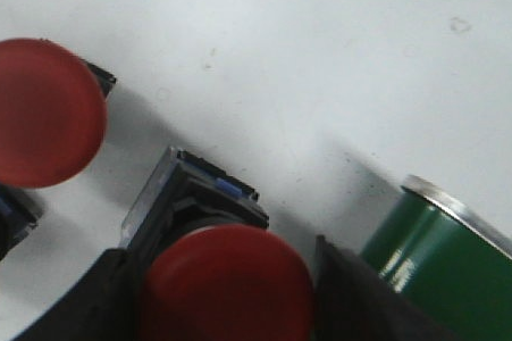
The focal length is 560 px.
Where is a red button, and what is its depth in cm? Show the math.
Position in the image: (27, 115)
Opposite edges: (27, 39), (27, 186)
Size in the image = 186 - 39 = 147 px
Physical size ≈ 3.8 cm
Distance from the camera = focal length * physical size / size in the image = 560 * 3.8 / 147 = 14.5 cm
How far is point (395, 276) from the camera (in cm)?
17.5
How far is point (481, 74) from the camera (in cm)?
24.3
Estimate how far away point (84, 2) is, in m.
0.211
